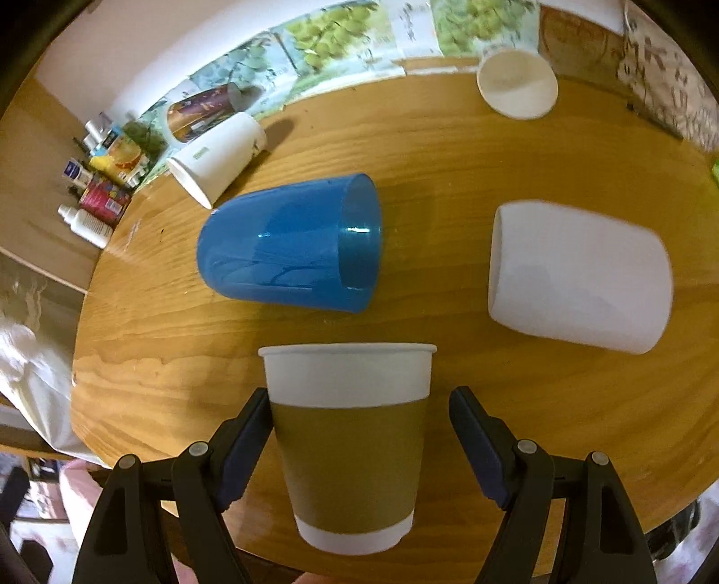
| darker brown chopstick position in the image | not in the image |
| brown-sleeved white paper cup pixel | 351,444 |
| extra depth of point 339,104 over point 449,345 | 4 inches |
